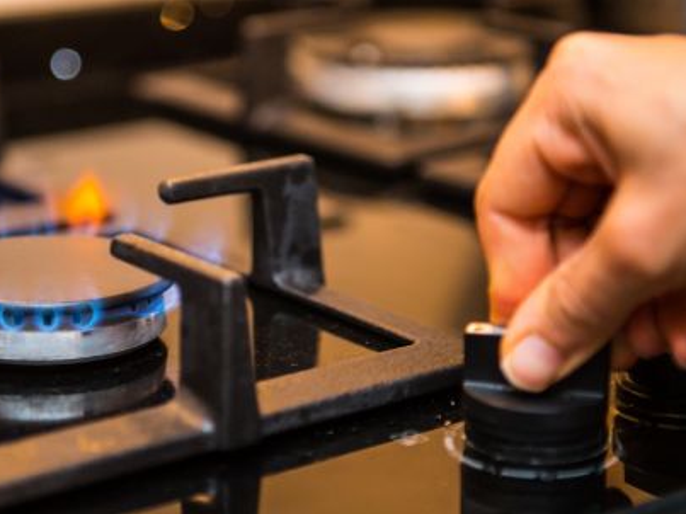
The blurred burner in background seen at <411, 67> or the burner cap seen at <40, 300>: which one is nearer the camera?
the burner cap

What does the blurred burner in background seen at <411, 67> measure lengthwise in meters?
0.108 meters

